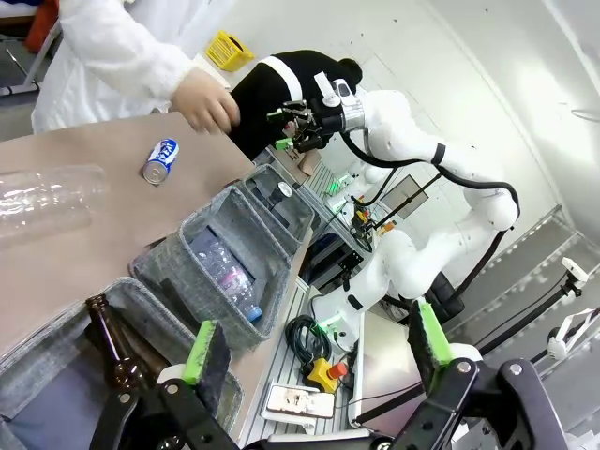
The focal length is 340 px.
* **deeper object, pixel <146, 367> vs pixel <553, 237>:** pixel <553, 237>
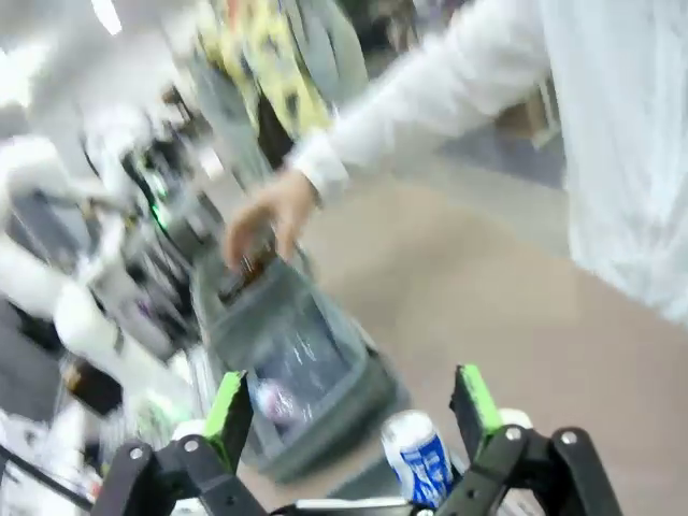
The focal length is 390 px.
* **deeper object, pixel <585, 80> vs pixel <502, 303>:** pixel <502, 303>
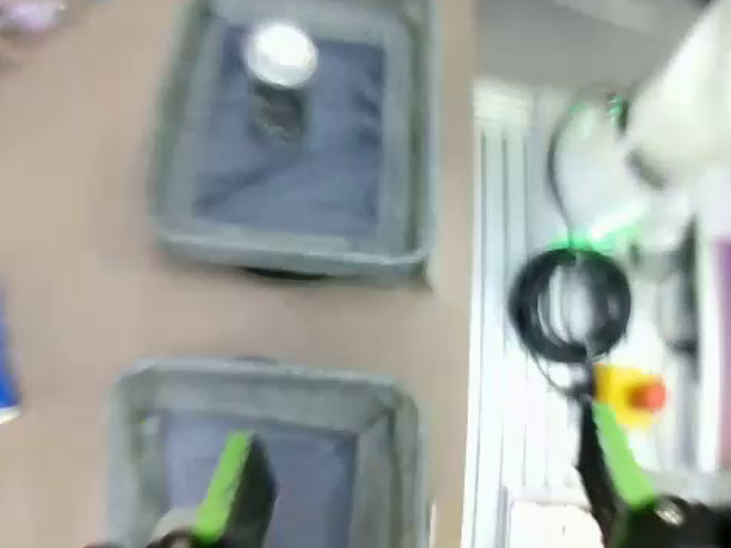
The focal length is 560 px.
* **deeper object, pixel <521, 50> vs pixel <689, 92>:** pixel <521, 50>
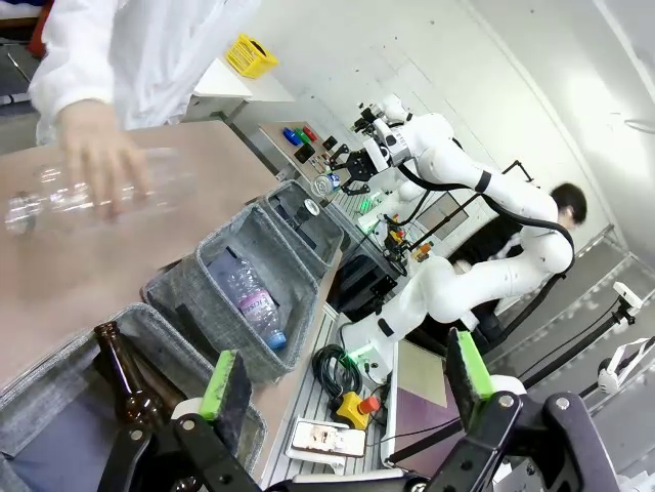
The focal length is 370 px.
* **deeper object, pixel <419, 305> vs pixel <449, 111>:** pixel <449, 111>
